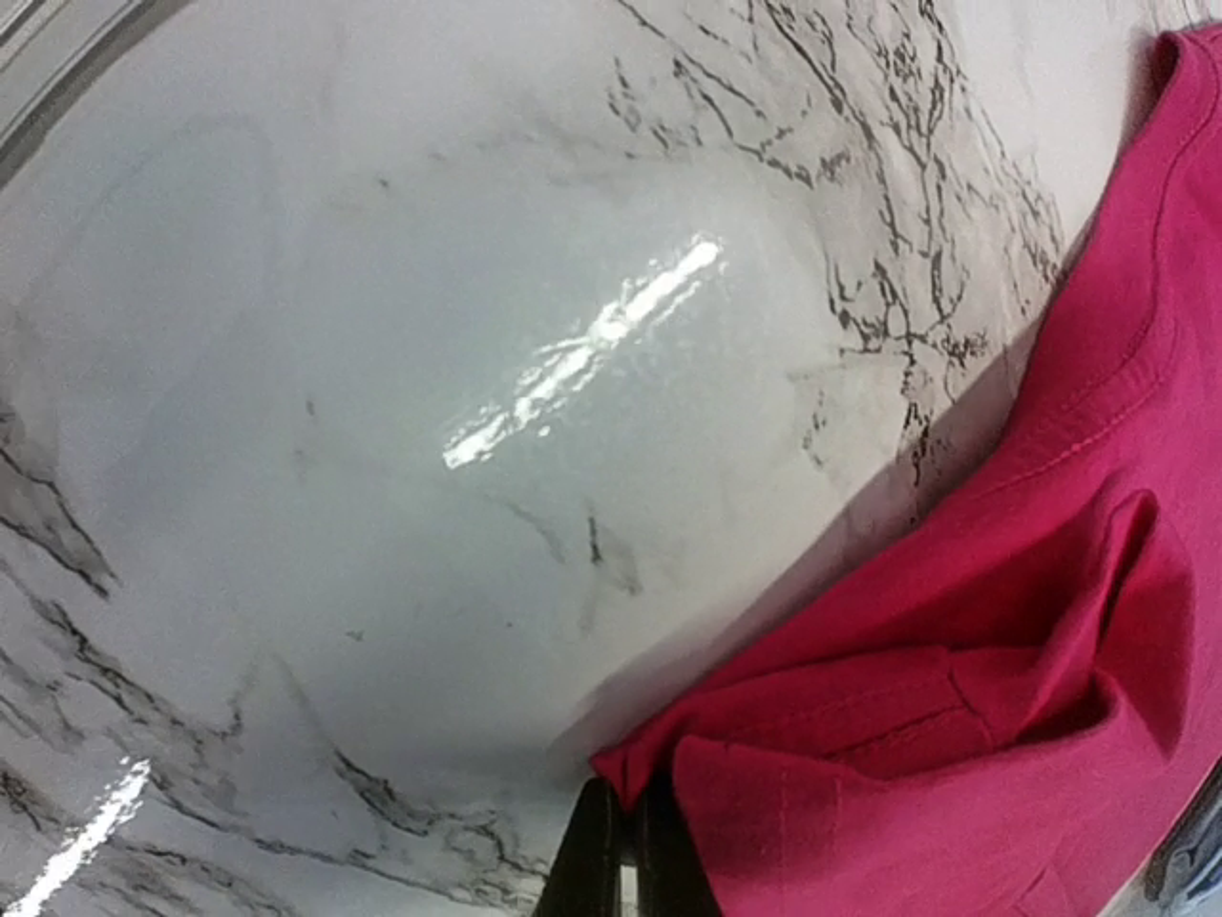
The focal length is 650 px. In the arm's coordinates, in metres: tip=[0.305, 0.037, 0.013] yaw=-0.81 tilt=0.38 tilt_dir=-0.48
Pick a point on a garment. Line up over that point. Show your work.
Garment: at (982, 726)
Going straight down, the gripper lands at: (614, 779)
Gap right in the image ≈ 0.067 m
Gap up in the image ≈ 0.000 m
Image right, in the arm's axes = (cos(yaw), sin(yaw)) = (cos(-0.81), sin(-0.81)) = (0.689, -0.724)
Image up, in the arm's axes = (-sin(yaw), cos(yaw)) = (0.724, 0.689)
Move = gap right × image right + gap up × image up = 0.067 × (0.689, -0.724) + 0.000 × (0.724, 0.689) = (0.046, -0.049) m
Goal = tip + move = (0.305, 0.037) + (0.046, -0.049) = (0.351, -0.012) m
Length of the move = √(0.046² + (-0.049)²) = 0.067 m
Lined up before moving (within 0.02 m)? 0.067 ≥ 0.02, so no
